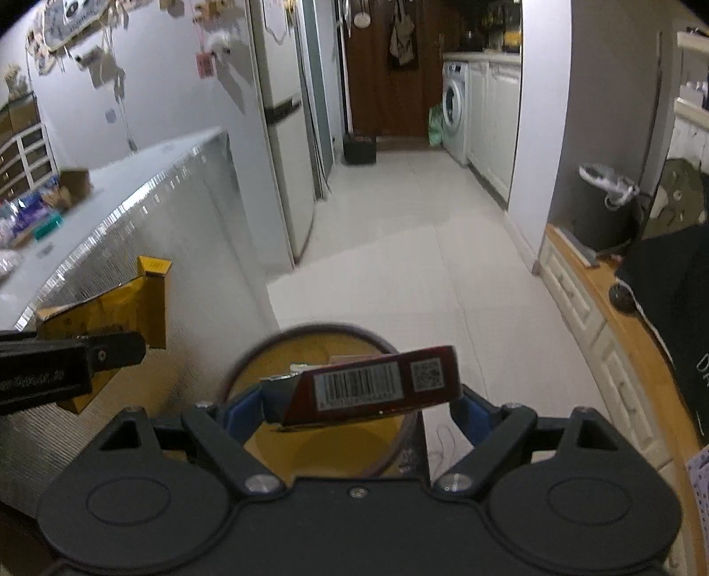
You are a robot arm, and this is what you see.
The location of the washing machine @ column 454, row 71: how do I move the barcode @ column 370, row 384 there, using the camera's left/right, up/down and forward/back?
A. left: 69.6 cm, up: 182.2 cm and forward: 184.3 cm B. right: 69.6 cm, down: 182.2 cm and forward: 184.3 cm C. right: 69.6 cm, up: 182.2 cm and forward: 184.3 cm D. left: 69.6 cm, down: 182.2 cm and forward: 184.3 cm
C

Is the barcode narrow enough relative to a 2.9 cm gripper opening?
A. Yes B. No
A

